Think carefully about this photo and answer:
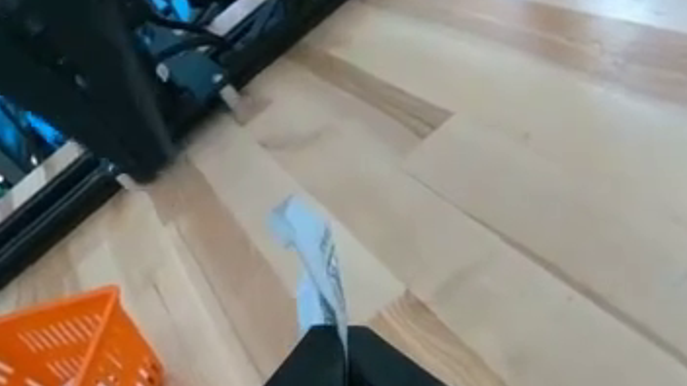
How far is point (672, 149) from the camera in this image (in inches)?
10.91

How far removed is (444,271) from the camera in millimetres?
289

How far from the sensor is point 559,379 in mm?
228

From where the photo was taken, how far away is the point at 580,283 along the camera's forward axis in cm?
25.2

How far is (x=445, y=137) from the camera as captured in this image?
358 millimetres

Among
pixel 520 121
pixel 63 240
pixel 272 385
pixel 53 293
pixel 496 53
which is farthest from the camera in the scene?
pixel 63 240

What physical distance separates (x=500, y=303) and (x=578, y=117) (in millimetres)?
109

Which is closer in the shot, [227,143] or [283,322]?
[283,322]

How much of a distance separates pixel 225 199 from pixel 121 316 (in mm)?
141

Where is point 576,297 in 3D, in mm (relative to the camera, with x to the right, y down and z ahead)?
(89, 40, 248)

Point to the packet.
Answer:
(311,273)

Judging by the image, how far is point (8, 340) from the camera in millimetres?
345

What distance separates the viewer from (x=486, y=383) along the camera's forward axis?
240mm

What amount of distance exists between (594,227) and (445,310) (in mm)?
69

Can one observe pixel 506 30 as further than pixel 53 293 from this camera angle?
No

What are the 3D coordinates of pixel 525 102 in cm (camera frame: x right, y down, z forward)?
(9.4, -4.6, 34.5)

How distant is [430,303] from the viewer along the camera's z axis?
0.280 m

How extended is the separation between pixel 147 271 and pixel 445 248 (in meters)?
0.214
